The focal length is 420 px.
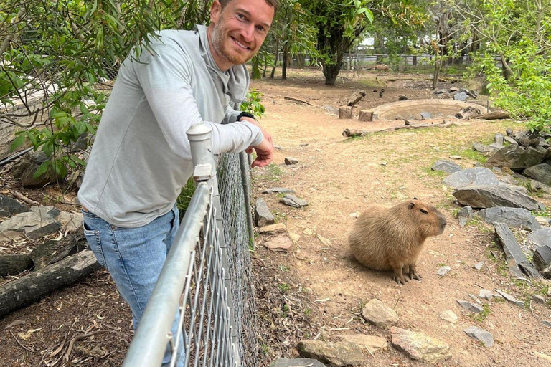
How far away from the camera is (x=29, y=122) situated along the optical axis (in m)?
4.73

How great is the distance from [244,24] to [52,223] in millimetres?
3166

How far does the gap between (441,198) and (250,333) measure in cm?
450

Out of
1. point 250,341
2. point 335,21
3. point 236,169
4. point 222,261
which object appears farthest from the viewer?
point 335,21

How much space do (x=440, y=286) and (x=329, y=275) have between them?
1137mm

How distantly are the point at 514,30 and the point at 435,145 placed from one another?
4.72 meters

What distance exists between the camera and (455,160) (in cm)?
807

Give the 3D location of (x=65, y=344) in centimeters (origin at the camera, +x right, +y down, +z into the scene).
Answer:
(-142, 109, 282)

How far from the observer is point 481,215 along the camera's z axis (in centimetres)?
555

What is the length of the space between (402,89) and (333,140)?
43.7 feet

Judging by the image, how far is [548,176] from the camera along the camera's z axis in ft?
24.2

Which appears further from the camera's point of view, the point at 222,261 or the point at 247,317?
the point at 247,317

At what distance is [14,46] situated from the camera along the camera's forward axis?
342cm

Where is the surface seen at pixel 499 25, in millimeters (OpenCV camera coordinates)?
(5865, -4138, 10867)

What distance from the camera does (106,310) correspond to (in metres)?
3.13

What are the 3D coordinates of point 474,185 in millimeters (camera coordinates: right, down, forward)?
(2904, 26, 6059)

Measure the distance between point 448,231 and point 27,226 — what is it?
4756mm

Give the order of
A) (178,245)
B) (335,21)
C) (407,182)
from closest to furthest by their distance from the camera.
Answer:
1. (178,245)
2. (407,182)
3. (335,21)

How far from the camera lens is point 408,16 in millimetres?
3721

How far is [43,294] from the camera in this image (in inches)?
124

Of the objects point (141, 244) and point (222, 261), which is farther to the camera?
point (141, 244)

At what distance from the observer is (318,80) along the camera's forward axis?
74.1 ft

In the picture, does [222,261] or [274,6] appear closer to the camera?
[222,261]
